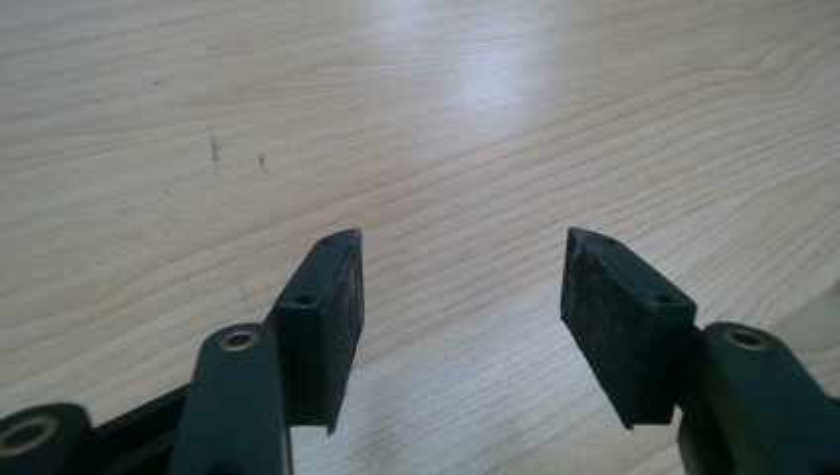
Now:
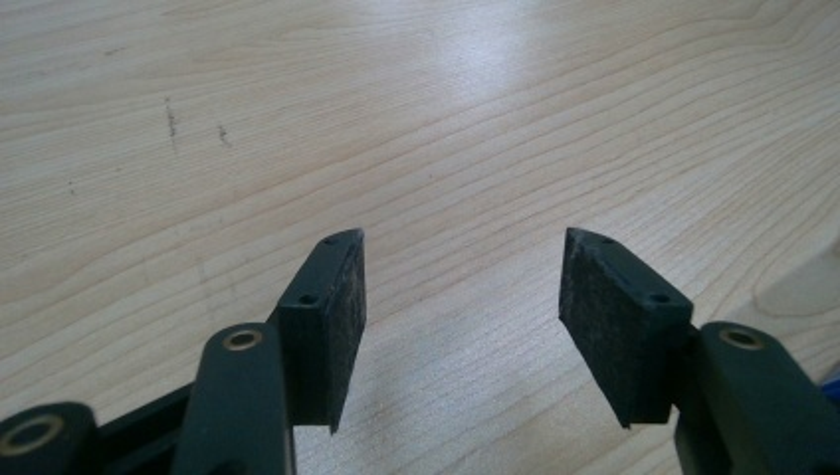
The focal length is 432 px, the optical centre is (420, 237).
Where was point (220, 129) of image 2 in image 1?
[260, 156]
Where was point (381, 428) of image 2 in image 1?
[410, 442]
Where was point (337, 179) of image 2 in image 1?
[369, 206]
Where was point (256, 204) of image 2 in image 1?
[293, 228]
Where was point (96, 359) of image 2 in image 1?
[145, 367]
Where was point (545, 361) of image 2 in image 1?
[564, 384]
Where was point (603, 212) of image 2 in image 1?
hidden
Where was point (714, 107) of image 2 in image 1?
[721, 151]
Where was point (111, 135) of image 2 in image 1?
[159, 158]
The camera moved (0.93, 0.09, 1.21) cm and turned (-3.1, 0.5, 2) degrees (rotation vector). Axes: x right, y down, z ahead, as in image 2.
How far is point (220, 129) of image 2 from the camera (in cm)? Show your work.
Match in image 1: (260, 156)
Lens distortion: small
With the camera's turn undone = (260, 156) rotated by (3.1, -0.5, -2) degrees = (251, 137)
Parallax in x = 251 - 220 = 31 px
Pixels from centre = 251 - 420 = -169 px
Depth = (focal length * move right - pixels from centre * move ahead) / parallax = (432 * 0.93 - (-169) * 1.21) / 31 = (401.76 - (-204.49)) / 31 = 606.25 / 31 = 19.6 cm
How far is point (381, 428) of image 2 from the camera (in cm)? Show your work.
Match in image 1: (410, 442)
Lens distortion: small
With the camera's turn undone = (410, 442) rotated by (3.1, -0.5, -2) degrees = (413, 414)
Parallax in x = 413 - 381 = 32 px
Pixels from centre = 413 - 420 = -7 px
Depth = (focal length * move right - pixels from centre * move ahead) / parallax = (432 * 0.93 - (-7) * 1.21) / 32 = (401.76 - (-8.47)) / 32 = 410.23 / 32 = 12.8 cm
